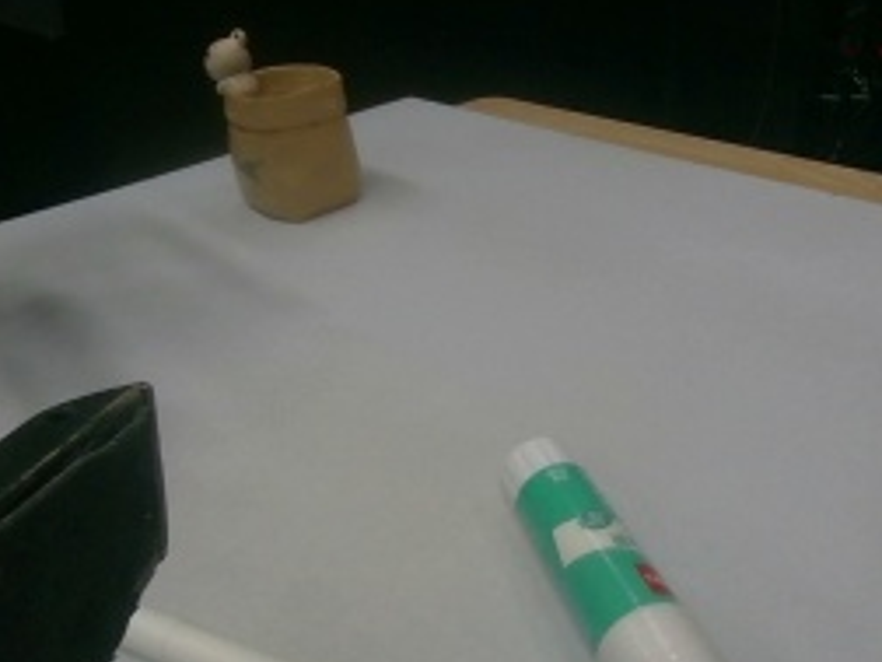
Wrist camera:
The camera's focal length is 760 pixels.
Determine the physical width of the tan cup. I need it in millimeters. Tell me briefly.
The width of the tan cup is 70 millimetres.
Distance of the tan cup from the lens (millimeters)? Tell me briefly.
From the lens, the tan cup is about 449 millimetres away.
